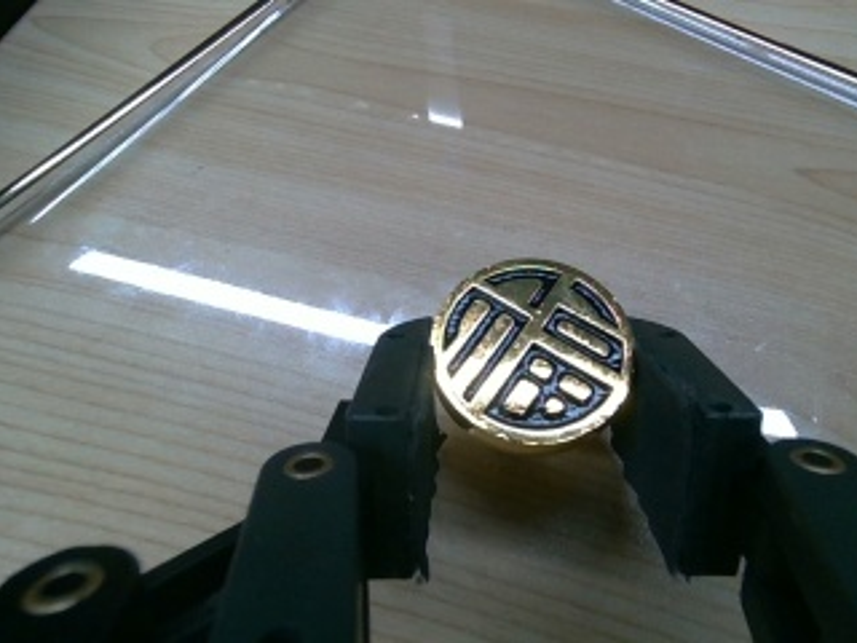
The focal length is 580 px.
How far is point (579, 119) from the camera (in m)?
0.155
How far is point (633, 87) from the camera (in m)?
0.161
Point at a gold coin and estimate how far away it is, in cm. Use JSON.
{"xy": [528, 336], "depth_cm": 8.7}
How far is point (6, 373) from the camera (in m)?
0.122
